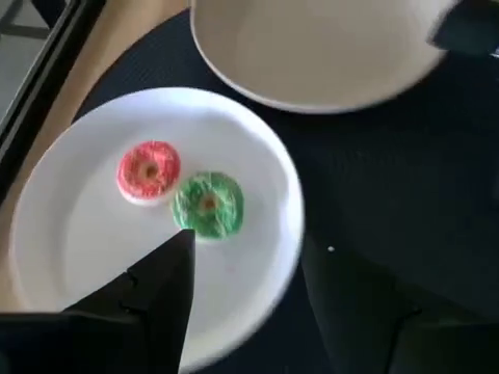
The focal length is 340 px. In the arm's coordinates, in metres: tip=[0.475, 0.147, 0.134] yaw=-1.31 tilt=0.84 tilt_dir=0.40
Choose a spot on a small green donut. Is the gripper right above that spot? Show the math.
Small green donut: at (209, 204)
Going straight down, the gripper lands at: (269, 304)
Offset right in the image: about -0.035 m
Offset up in the image: about 0.061 m
Image right, in the arm's axes = (cos(yaw), sin(yaw)) = (cos(-1.31), sin(-1.31)) = (0.258, -0.966)
Image up, in the arm's axes = (-sin(yaw), cos(yaw)) = (0.966, 0.258)
Move = offset right * image right + offset up * image up = -0.035 * (0.258, -0.966) + 0.061 * (0.966, 0.258) = (0.050, 0.050) m
Goal = tip + move = (0.475, 0.147) + (0.050, 0.050) = (0.525, 0.197) m
Length of the move = sqrt(0.050^2 + 0.050^2) = 0.071 m
Lined up (within 0.02 m)? 0.071 >= 0.02, so no
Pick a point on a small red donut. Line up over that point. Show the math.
Small red donut: at (148, 171)
Going straight down, the gripper lands at: (269, 304)
Offset right in the image: about -0.082 m
Offset up in the image: about 0.091 m
Image right, in the arm's axes = (cos(yaw), sin(yaw)) = (cos(-1.31), sin(-1.31)) = (0.258, -0.966)
Image up, in the arm's axes = (-sin(yaw), cos(yaw)) = (0.966, 0.258)
Move = offset right * image right + offset up * image up = -0.082 * (0.258, -0.966) + 0.091 * (0.966, 0.258) = (0.067, 0.103) m
Goal = tip + move = (0.475, 0.147) + (0.067, 0.103) = (0.542, 0.250) m
Length of the move = sqrt(0.067^2 + 0.103^2) = 0.123 m
Lined up to begin with (within 0.02 m)? 0.123 >= 0.02, so no
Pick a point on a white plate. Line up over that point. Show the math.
White plate: at (88, 239)
Going straight down, the gripper lands at: (269, 304)
Offset right in the image: about -0.123 m
Offset up in the image: about 0.044 m
Image right, in the arm's axes = (cos(yaw), sin(yaw)) = (cos(-1.31), sin(-1.31)) = (0.258, -0.966)
Image up, in the arm's axes = (-sin(yaw), cos(yaw)) = (0.966, 0.258)
Move = offset right * image right + offset up * image up = -0.123 * (0.258, -0.966) + 0.044 * (0.966, 0.258) = (0.011, 0.130) m
Goal = tip + move = (0.475, 0.147) + (0.011, 0.130) = (0.486, 0.277) m
Length of the move = sqrt(0.011^2 + 0.130^2) = 0.130 m
Lined up to begin with (within 0.02 m)? 0.130 >= 0.02, so no
